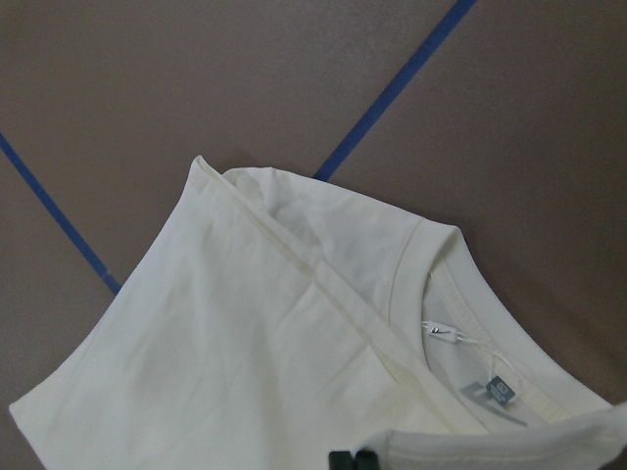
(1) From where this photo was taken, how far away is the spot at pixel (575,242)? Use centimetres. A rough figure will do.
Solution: 26 cm
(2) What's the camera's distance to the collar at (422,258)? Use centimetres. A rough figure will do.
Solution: 28 cm
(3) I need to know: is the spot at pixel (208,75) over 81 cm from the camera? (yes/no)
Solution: No
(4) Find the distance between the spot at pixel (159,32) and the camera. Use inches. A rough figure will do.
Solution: 15 in
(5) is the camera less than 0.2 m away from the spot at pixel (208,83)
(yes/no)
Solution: No
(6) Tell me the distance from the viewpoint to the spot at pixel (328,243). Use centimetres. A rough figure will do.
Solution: 30 cm
